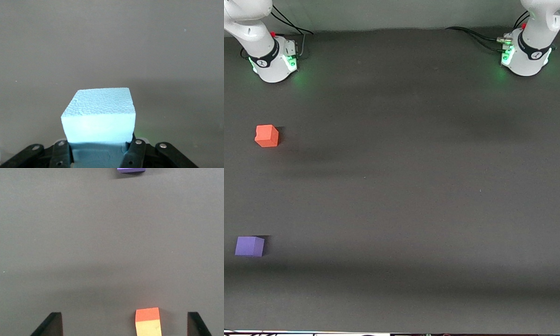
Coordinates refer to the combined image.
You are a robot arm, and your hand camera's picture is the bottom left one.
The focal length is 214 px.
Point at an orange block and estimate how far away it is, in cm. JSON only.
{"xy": [149, 326], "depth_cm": 52.5}
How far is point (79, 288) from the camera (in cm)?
57.5
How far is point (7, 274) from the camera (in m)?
0.577
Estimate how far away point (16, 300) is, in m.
0.591
